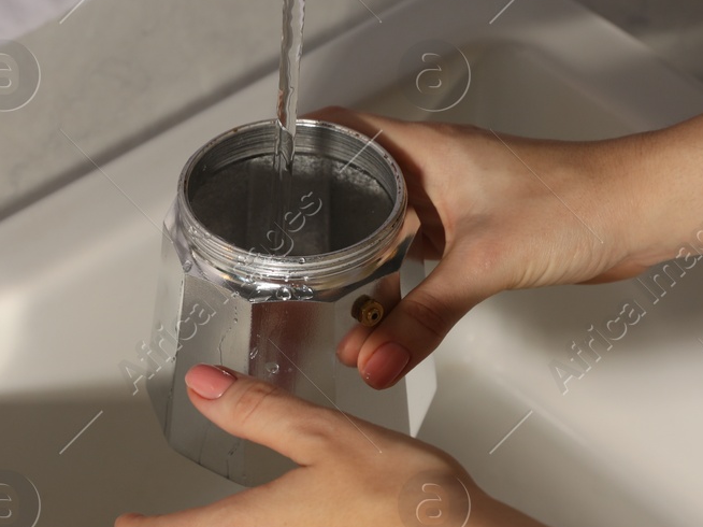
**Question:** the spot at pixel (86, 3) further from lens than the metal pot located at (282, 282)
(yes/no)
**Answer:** Yes

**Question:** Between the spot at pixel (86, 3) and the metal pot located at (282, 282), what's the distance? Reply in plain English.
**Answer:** About 25.1 cm apart.

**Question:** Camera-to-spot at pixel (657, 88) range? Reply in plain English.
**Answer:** 90.2 cm, roughly.

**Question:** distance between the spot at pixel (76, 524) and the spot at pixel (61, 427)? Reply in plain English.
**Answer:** Around 3.6 cm.

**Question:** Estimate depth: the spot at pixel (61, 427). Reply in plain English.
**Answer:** Maybe 85.2 cm.

